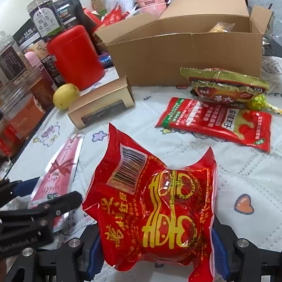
Estimate depth: the surface at <97, 109>.
(A) 49.0cm
(B) 24.5cm
B
Estimate depth: the flat red-and-green packet at <214, 120>.
(A) 17.3cm
(B) 9.0cm
(C) 2.4cm
(D) 4.7cm
A
Estimate depth: the gold-trimmed packet at <223, 84>.
(A) 14.4cm
(B) 6.6cm
A
Estimate depth: the red snack bag at <155, 212>.
(A) 15.5cm
(B) 8.9cm
B
Estimate depth: the green lollipop at <259, 103>.
(A) 6.6cm
(B) 4.3cm
(C) 10.2cm
(D) 15.8cm
D
Estimate depth: the surface at <235, 31>.
(A) 30.3cm
(B) 16.9cm
A
